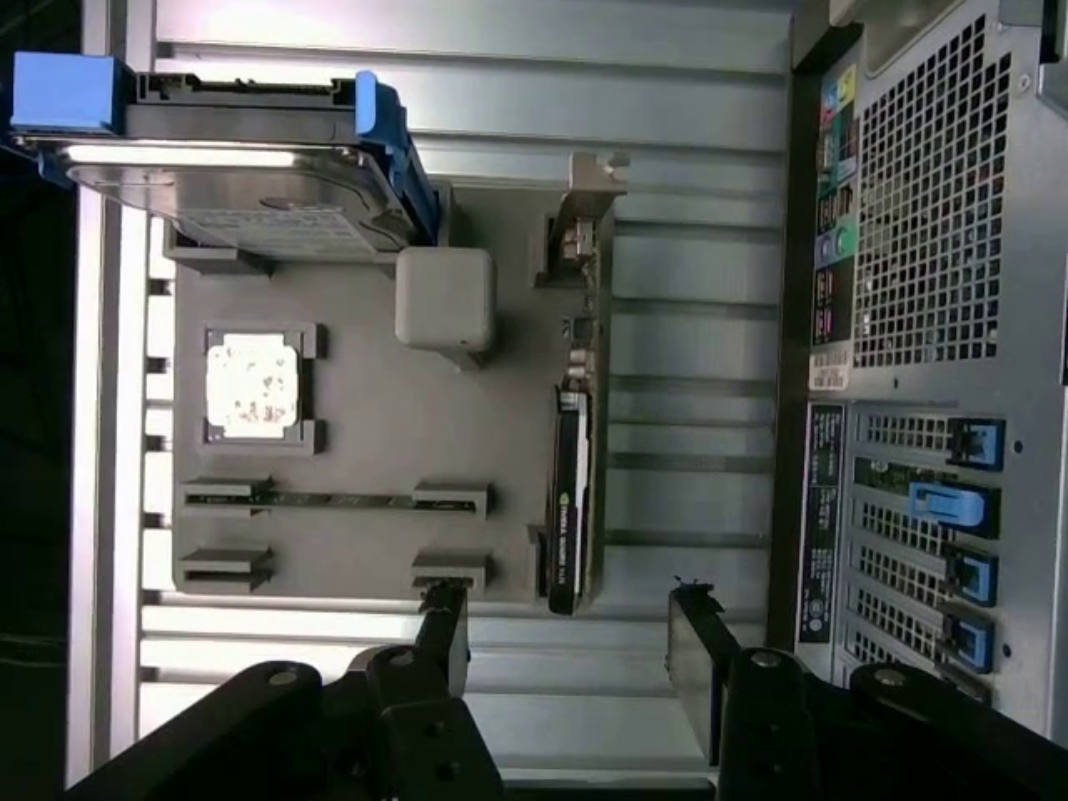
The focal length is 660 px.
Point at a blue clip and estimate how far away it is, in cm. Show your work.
Position in the image: (931, 501)
Edge pixels: (909, 498), (983, 511)
Apparent size = √((983 - 909)² + (511 - 498)²) = 75 px
Actual size ≈ 2.3 cm
Depth = focal length × actual size / apparent size = 660 × 2.3 / 75 = 20.2 cm
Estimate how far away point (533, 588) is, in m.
0.295
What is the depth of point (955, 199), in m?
0.218
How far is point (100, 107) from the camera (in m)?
0.173
